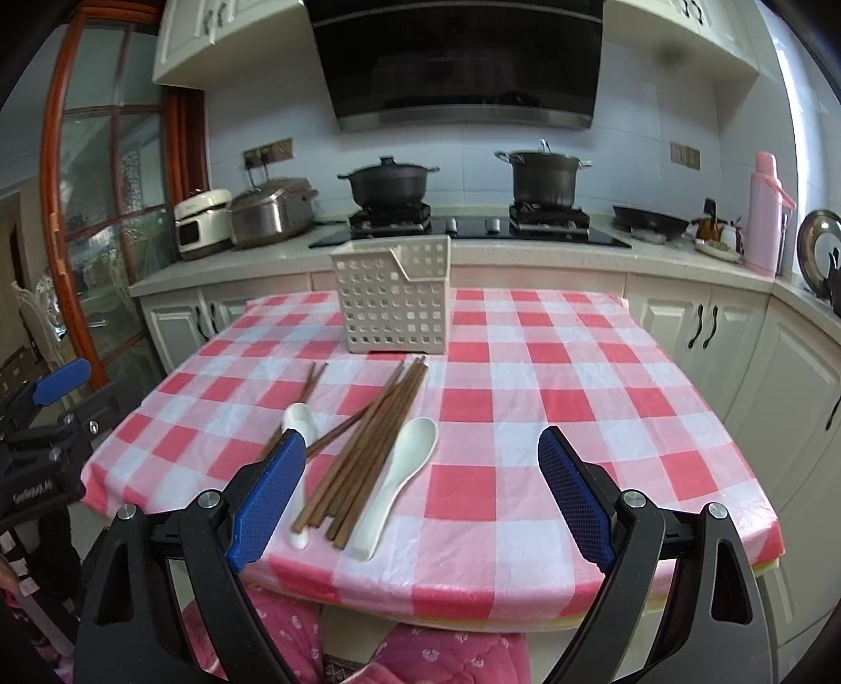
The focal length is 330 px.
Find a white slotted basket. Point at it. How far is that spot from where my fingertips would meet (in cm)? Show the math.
Where the fingertips would meet: at (425, 437), depth ≈ 12.9 cm
White slotted basket: at (392, 283), depth ≈ 39.8 cm
Forward = object depth - fingertip depth = 39.8 - 12.9 = 26.9 cm
Right of the fingertips ≈ -3.8 cm
Down from the fingertips ≈ -11.6 cm
Distance = √(forward² + right² + down²) = √(26.9² + (-3.8)² + (-11.6)²) = 29.5 cm
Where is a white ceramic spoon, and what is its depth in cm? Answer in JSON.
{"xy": [299, 419], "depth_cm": 30.8}
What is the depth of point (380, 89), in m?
0.81
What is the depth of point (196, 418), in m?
0.34
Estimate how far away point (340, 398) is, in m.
0.37
